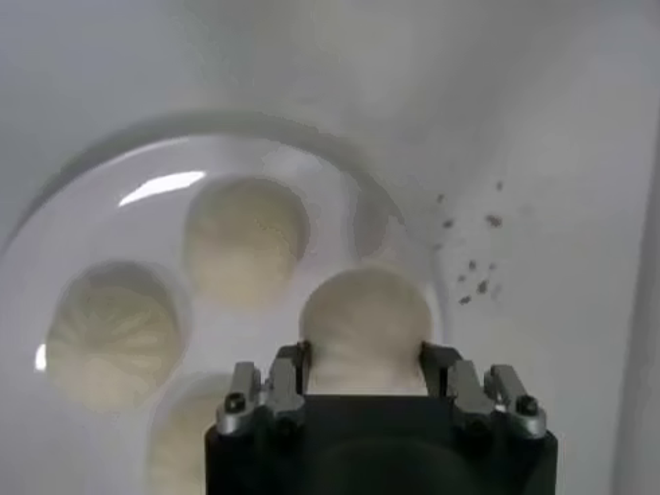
- larger camera distance the spot at pixel (639,419) or the spot at pixel (195,167): The spot at pixel (639,419).
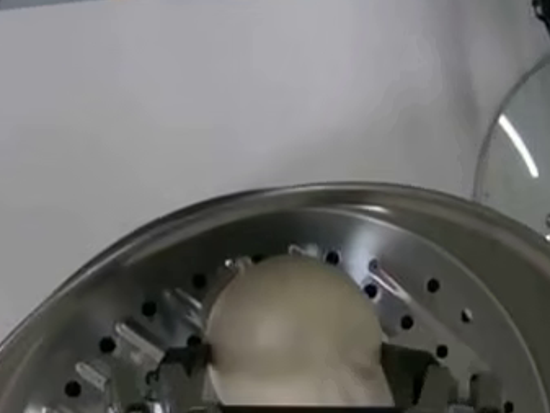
- larger camera distance the spot at pixel (503,41) or the spot at pixel (198,111): The spot at pixel (503,41).
